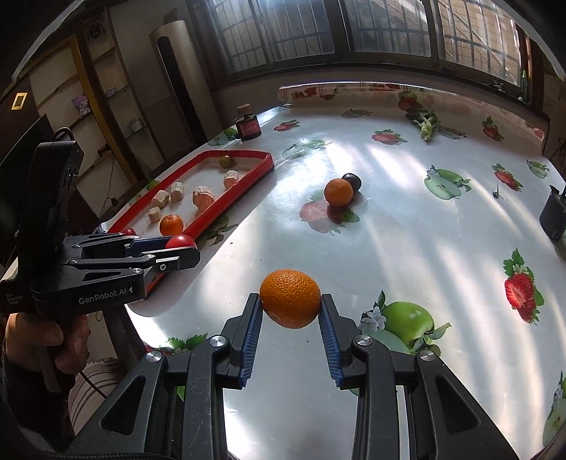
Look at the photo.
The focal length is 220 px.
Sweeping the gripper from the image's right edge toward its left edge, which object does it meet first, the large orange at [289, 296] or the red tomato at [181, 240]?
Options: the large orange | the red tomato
the large orange
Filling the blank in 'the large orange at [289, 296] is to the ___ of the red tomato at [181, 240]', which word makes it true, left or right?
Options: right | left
right
